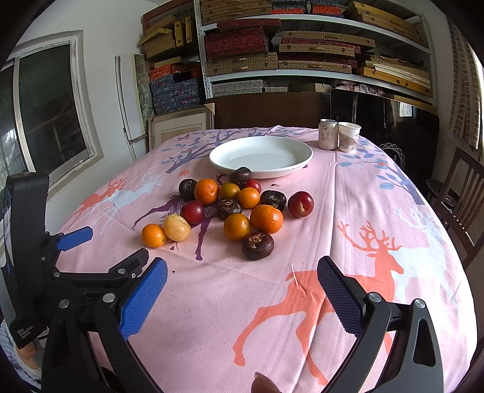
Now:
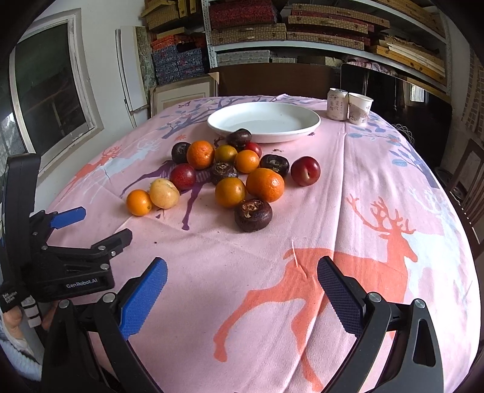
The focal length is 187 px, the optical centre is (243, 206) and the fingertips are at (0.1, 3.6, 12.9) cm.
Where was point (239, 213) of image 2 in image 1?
[246, 245]
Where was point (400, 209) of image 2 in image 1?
[387, 229]
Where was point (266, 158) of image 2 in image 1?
[265, 194]
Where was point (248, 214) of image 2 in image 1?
[254, 245]
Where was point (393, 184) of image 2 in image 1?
[380, 208]
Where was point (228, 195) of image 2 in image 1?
[236, 230]
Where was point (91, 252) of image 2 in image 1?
[110, 277]
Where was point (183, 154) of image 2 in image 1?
[190, 191]
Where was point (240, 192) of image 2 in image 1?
[246, 226]
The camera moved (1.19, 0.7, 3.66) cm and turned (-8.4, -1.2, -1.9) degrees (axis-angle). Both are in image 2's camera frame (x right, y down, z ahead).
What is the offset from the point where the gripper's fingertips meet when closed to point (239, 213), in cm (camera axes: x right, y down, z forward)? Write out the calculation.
Match in image 1: (246, 245)
Lens distortion: small
Corrected for the turn = (246, 245) rotated by (8.4, 1.2, 1.9) degrees = (249, 217)
Parallax in x = 249 − 239 = 10 px
Pixels from centre = 249 − 243 = 6 px
Depth = (focal length × move right − pixels from centre × move ahead) ÷ parallax = (187 × 1.19 − 6 × 3.66) ÷ 10 = (222.53 − 21.96) ÷ 10 = 200.57 ÷ 10 = 20.1 cm
Right of the camera = (x − centre x) × depth ÷ focal length = (239 − 243) × 20.1 ÷ 187 = -0.4 cm
Down from the camera = (y − centre y) × depth ÷ focal length = (213 − 206) × 20.1 ÷ 187 = 0.8 cm
From the fingertips = (right, down, depth) − fingertips = (-0.4, 0.8, 20.1) − (0.1, 3.6, 12.9) = (-0.5, -2.8, 7.2) cm
Is that point where the fingertips would close? no
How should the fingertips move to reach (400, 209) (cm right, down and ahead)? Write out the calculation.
Match in image 1: (387, 229)
Lens distortion: too large to triangulate
Depth ≈ 19.1 cm
Right of the camera ≈ 22.0 cm
Down from the camera ≈ 0.4 cm
From the fingertips = (right, down, depth) − fingertips = (22.0, 0.4, 19.1) − (0.1, 3.6, 12.9) = (21.9, -3.2, 6.2) cm
Is that point where the fingertips would close? no
